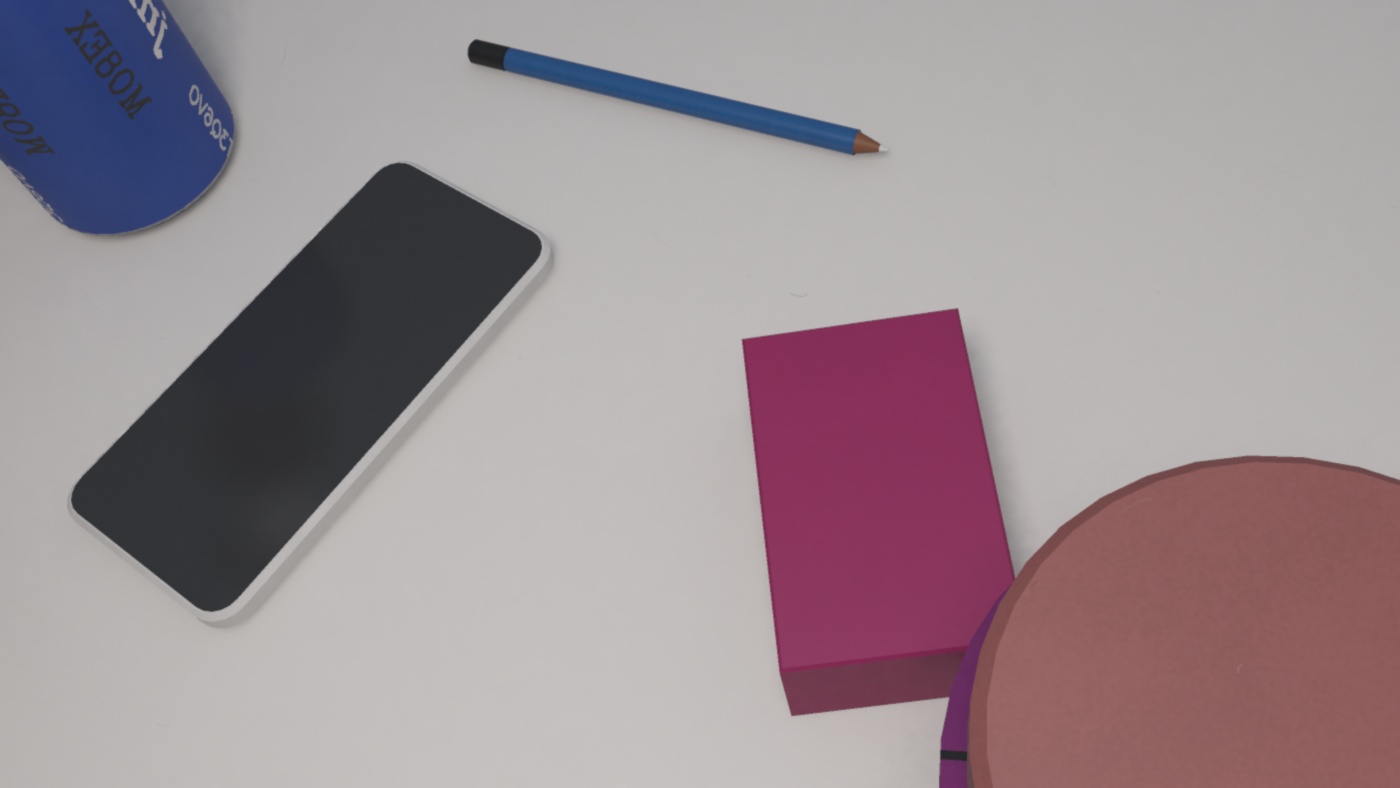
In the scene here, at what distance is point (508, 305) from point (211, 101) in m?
0.123

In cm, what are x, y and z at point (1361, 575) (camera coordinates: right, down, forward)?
(8.1, 2.2, 16.9)

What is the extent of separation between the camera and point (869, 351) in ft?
1.099

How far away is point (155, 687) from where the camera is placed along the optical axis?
0.353m

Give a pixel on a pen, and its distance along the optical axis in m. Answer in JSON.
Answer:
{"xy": [674, 98], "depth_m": 0.420}

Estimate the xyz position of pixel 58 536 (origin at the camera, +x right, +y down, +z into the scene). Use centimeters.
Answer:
(-17.7, 3.9, 38.0)

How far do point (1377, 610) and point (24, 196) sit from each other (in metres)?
0.422

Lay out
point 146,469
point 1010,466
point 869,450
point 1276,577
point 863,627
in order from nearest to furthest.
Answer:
point 1276,577, point 863,627, point 869,450, point 1010,466, point 146,469

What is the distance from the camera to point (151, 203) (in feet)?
1.378

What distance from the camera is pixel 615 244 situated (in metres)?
0.404

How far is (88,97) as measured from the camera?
1.256 ft

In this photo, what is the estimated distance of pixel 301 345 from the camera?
39.1cm

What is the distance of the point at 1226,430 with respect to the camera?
1.140ft

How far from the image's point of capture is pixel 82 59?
14.74 inches

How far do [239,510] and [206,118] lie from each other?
132 millimetres

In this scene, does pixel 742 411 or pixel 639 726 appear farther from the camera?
pixel 742 411

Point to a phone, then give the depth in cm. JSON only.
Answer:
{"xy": [309, 391], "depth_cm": 38.3}

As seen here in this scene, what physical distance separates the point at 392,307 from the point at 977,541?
0.183 m

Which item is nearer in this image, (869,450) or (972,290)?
(869,450)
